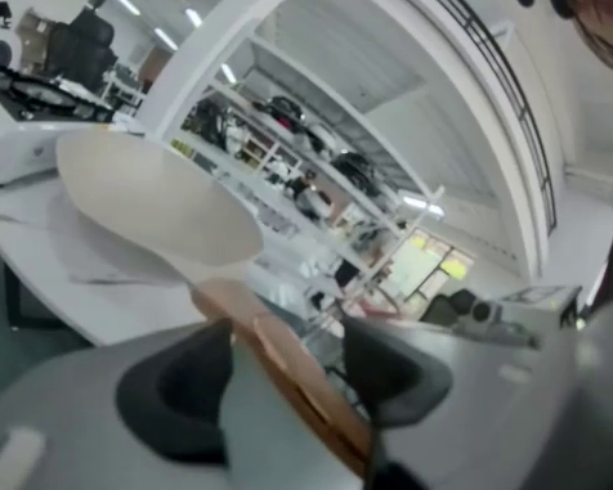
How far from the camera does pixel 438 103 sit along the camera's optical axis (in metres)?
1.532

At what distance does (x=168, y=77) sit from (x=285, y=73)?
0.828 m

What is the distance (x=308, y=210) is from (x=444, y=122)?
6.286 ft

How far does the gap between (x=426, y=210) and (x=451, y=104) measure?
0.976m

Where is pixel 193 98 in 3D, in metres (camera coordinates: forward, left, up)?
(0.906, 0.710, 0.934)

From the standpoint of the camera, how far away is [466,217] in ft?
10.372

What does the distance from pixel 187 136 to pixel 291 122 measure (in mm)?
730

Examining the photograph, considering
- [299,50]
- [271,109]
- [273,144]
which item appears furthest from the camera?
[273,144]

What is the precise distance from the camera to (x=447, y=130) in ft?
5.888

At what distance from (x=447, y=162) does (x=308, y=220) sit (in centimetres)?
241.3

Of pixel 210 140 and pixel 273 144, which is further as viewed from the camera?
pixel 273 144

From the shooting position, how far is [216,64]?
2.767 feet

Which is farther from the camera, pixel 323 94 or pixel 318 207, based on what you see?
pixel 318 207

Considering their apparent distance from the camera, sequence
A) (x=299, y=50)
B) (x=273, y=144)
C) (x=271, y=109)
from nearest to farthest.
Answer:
(x=271, y=109)
(x=299, y=50)
(x=273, y=144)

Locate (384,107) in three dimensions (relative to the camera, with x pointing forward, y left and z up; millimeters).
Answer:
(1973, -999, 1658)

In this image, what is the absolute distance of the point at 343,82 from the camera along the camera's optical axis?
88.01 inches

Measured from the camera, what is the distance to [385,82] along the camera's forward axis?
1.762 meters

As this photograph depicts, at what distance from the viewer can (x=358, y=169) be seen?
1.301 m

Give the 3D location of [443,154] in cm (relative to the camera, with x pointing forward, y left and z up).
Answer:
(224.9, -193.3, 119.1)

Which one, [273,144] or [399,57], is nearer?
[399,57]

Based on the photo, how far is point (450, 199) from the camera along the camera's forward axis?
292.3 centimetres

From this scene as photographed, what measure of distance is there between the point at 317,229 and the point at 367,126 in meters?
0.802

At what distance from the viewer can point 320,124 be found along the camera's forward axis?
4.033ft
